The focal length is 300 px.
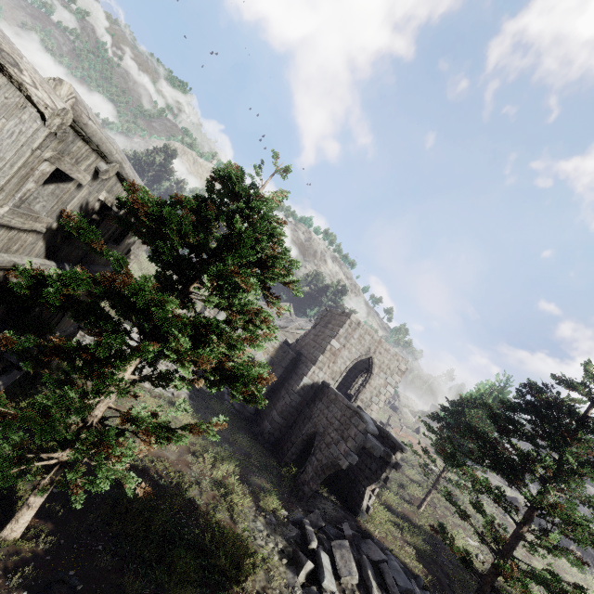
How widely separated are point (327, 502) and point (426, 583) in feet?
16.3

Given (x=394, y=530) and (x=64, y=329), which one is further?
(x=394, y=530)

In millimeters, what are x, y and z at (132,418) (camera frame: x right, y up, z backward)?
(-3647, -2681, -6574)

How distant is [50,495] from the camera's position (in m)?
8.09

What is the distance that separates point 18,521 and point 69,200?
6.98 meters

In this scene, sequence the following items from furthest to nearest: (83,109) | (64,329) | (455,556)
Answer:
(455,556), (64,329), (83,109)

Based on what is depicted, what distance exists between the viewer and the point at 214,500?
36.2 feet

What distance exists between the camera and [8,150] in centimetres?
414

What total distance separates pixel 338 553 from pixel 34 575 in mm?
8652

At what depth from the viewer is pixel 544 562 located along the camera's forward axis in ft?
74.6

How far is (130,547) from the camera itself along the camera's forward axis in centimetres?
773

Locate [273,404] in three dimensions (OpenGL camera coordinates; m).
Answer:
(-1.57, -7.13, -19.75)

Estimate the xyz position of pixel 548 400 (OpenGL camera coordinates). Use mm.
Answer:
(9338, -3849, -11047)

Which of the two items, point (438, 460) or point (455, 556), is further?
point (438, 460)

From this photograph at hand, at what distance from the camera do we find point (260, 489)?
43.8 feet

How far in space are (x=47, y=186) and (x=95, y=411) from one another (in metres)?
4.81

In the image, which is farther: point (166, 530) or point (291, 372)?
point (291, 372)

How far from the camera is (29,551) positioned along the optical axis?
6.45 metres

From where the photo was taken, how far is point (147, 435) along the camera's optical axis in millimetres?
6113

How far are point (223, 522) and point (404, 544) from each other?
1017cm

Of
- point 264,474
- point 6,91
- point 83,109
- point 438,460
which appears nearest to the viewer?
point 6,91

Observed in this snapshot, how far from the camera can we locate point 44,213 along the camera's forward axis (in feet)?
18.2

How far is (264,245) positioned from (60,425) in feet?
18.6
